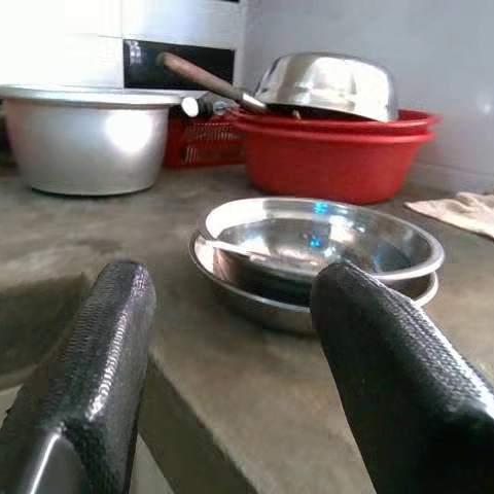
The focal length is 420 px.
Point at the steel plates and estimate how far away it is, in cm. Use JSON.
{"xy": [320, 253], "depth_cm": 32.5}
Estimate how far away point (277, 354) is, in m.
0.240
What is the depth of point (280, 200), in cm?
34.9
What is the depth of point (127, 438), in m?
0.063
